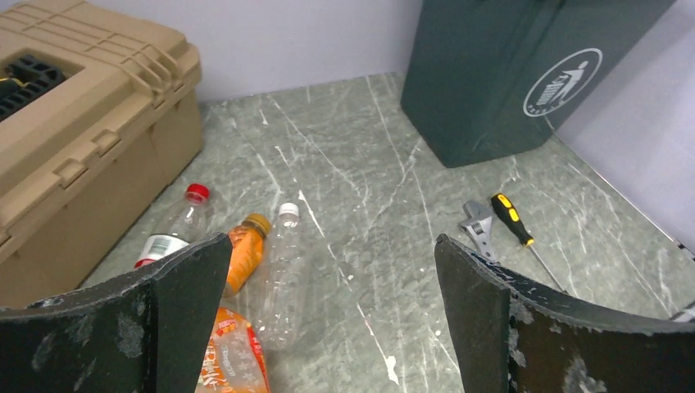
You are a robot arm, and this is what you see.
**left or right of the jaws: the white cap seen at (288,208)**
Left.

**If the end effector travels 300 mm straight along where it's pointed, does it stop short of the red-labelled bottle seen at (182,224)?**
No.

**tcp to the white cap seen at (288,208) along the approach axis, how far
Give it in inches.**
About 9.7 in.

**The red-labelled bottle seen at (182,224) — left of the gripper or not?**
Yes.

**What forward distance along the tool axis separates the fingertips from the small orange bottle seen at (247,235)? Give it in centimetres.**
About 17.6 cm.

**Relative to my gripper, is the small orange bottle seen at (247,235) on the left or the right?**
Left.

